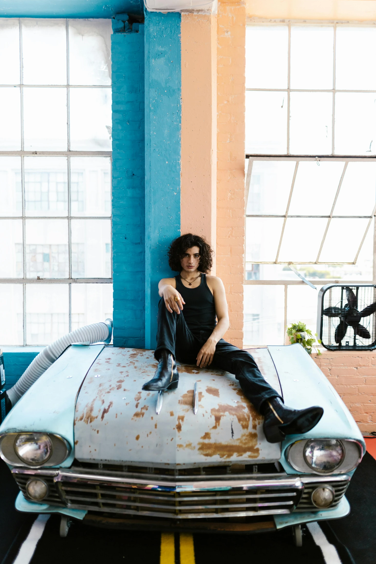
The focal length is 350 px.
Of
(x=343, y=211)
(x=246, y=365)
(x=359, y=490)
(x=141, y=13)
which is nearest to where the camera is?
(x=246, y=365)

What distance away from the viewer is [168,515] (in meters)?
1.58

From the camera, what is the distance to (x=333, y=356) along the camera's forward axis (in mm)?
3110

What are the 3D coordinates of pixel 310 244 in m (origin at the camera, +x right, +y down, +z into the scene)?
(1.22, -0.37, 3.53)

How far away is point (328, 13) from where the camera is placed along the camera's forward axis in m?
3.18

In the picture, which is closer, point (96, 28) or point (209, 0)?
point (209, 0)

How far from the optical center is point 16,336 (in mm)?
3454

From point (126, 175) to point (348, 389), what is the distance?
8.75ft

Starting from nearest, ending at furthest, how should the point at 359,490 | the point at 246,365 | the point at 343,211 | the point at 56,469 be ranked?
the point at 56,469 → the point at 246,365 → the point at 359,490 → the point at 343,211

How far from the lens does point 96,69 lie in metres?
3.29

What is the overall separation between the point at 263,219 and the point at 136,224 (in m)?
1.27

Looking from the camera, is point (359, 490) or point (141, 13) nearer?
point (359, 490)

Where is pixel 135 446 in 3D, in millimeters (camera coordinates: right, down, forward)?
(-234, 734, 1582)

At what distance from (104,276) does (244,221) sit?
1.44 m

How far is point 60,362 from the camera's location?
219 cm

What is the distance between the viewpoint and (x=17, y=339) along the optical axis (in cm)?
346

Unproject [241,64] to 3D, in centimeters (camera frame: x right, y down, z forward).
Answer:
(46, -185, 300)

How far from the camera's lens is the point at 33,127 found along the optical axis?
11.0 feet

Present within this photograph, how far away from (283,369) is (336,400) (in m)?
0.35

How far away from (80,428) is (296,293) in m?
2.57

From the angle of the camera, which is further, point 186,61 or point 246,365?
point 186,61

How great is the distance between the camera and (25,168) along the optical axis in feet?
11.1

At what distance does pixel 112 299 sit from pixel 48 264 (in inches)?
31.0
